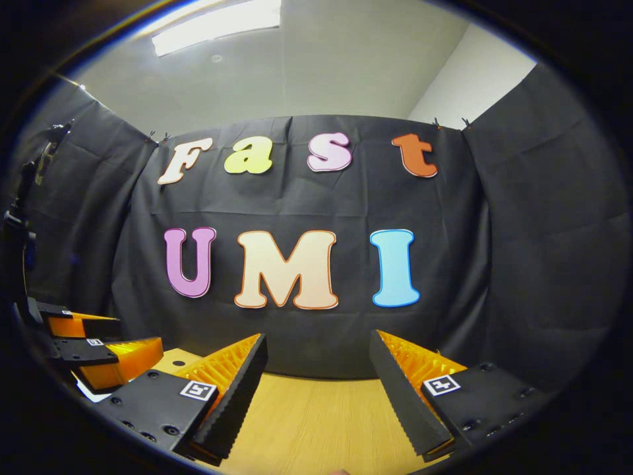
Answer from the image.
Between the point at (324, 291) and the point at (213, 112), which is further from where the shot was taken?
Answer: My answer is the point at (213, 112).
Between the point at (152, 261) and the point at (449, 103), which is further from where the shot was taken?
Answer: My answer is the point at (449, 103).
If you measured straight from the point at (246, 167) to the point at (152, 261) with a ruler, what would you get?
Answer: Estimated: 0.643 meters.
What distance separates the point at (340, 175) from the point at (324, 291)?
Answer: It comes to 0.529 meters.
